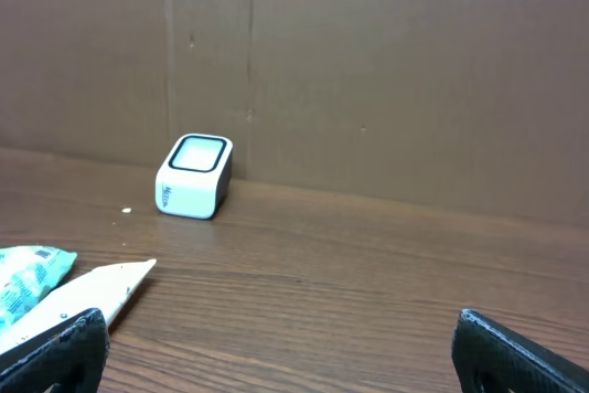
Q: How far ahead of the fingertips is the packet at (x=24, y=269), measured along the gripper's pointing direction?
A: 8.0 inches.
Q: Looking at the image, is the packet at (x=24, y=269) situated on the gripper's left or right?
A: Left.
